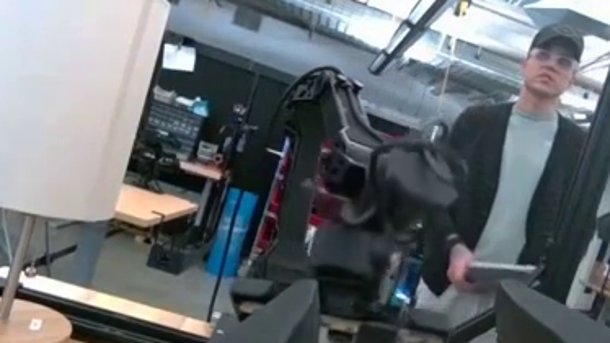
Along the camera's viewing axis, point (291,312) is 8.7 cm out.
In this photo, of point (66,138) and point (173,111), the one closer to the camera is point (66,138).
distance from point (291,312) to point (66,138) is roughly 50.8 cm
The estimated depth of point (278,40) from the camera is 505.2 cm.
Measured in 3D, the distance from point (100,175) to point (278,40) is 464.8 cm.
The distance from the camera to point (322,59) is 506.8 cm.
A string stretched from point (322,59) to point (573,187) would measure 453.1 cm.
